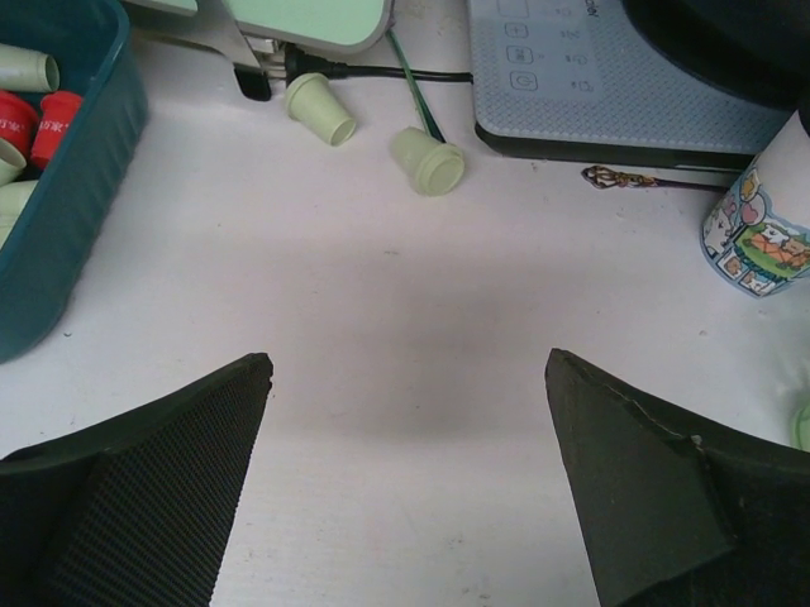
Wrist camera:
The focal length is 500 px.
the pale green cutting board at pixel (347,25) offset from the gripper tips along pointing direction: 9.9 in
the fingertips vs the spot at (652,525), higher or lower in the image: Higher
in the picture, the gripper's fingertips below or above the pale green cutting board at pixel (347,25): Below
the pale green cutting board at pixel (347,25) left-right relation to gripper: Left
